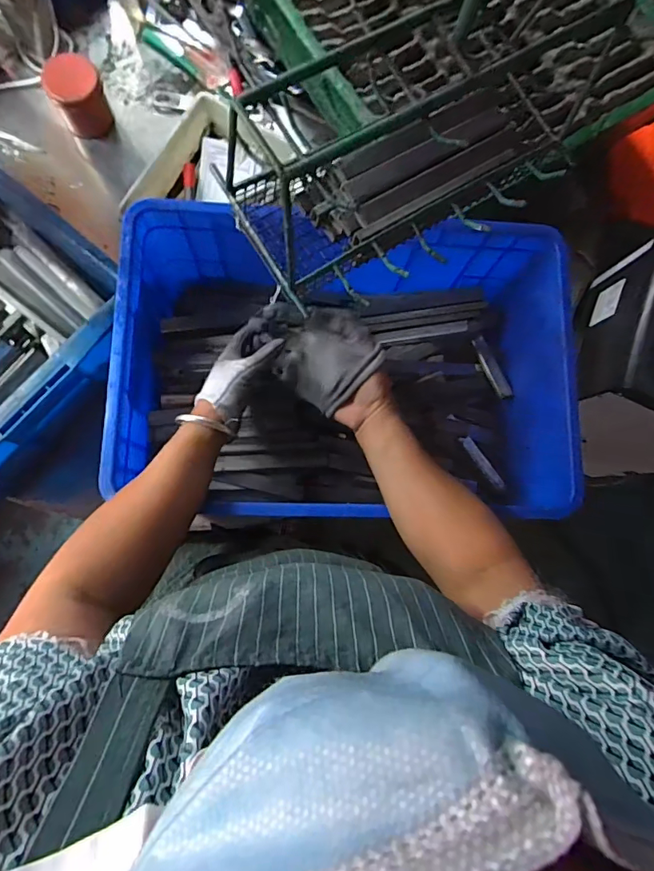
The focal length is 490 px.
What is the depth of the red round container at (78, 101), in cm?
74.0
